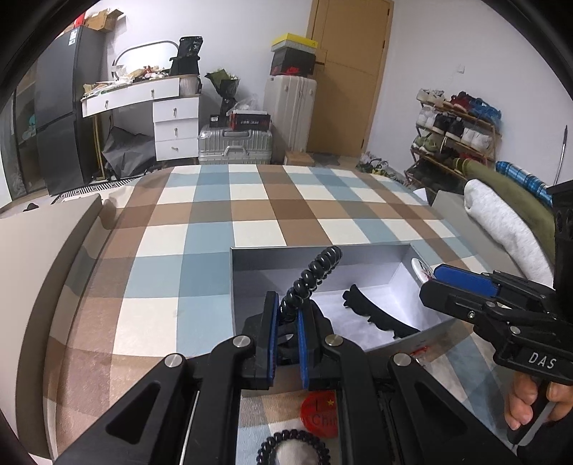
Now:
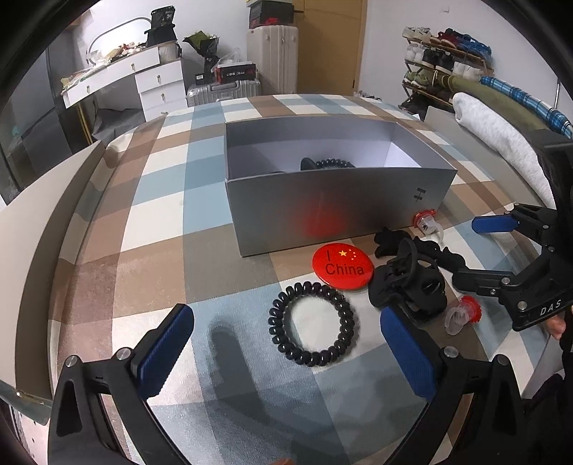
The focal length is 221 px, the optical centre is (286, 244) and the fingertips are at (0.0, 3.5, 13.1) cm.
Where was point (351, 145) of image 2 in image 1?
[359, 267]
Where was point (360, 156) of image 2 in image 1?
[366, 277]
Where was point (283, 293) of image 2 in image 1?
[271, 438]
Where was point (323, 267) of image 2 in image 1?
[310, 417]
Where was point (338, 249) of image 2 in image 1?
[327, 398]
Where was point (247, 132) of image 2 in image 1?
[253, 257]
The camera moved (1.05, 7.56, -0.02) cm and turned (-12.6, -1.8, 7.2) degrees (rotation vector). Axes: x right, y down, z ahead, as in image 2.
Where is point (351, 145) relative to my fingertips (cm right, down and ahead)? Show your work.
Match in image 1: (359, 267)
Lens distortion: too large to triangulate
Depth by eye ≈ 21.5 cm
Right of the camera ≈ 7.0 cm
Down from the camera ≈ -10.8 cm
Offset = (right, down, depth) − fingertips = (7.0, -10.8, 21.5) − (0.0, 3.5, 13.1) = (7.0, -14.3, 8.4) cm
Between the fingers? no
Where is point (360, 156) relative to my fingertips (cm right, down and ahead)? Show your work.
Match in image 1: (366, 277)
Lens distortion: too large to triangulate
Depth by eye ≈ 23.0 cm
Right of the camera ≈ 8.5 cm
Down from the camera ≈ -10.1 cm
Offset = (right, down, depth) − fingertips = (8.5, -10.1, 23.0) − (0.0, 3.5, 13.1) = (8.5, -13.6, 9.9) cm
Between the fingers? no
